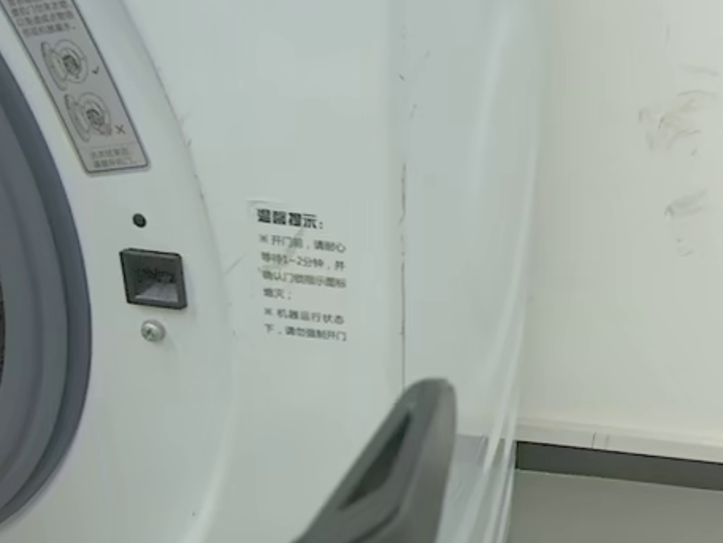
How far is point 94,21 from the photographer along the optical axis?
303 mm

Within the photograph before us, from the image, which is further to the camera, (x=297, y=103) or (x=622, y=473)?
(x=622, y=473)

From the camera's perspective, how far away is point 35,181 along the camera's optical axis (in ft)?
1.096

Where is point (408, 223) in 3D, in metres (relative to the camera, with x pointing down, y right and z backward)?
(-0.017, 0.016, -0.284)

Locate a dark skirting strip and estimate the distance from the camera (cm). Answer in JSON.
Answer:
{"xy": [687, 472], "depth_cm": 90.3}

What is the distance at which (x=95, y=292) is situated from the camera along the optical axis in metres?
0.347

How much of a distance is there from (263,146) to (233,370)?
0.285 ft

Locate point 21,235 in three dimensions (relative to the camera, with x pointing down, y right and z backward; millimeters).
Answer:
(-12, -123, -342)

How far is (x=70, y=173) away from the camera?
330 mm

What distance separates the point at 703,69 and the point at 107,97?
25.26 inches

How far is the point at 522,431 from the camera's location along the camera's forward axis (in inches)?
37.14

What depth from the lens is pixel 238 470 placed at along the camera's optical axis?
0.333 metres

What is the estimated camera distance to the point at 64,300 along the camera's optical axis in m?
0.351

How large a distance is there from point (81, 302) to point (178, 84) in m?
0.112

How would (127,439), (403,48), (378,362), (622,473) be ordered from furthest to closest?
(622,473) > (127,439) > (378,362) > (403,48)

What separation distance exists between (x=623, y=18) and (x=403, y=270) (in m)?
0.609

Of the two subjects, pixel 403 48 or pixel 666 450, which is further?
pixel 666 450

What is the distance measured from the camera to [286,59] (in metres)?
0.267
